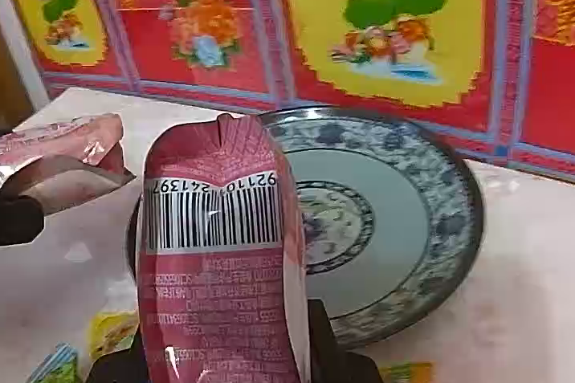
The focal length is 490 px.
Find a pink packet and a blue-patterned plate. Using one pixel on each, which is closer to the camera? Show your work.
Pink packet: at (221, 229), depth ≈ 8.9 cm
Blue-patterned plate: at (390, 203), depth ≈ 24.5 cm
Comparison: 8.9 < 24.5
Closer to the camera: pink packet
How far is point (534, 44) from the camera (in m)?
0.21
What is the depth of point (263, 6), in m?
0.29
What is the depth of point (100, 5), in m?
0.37
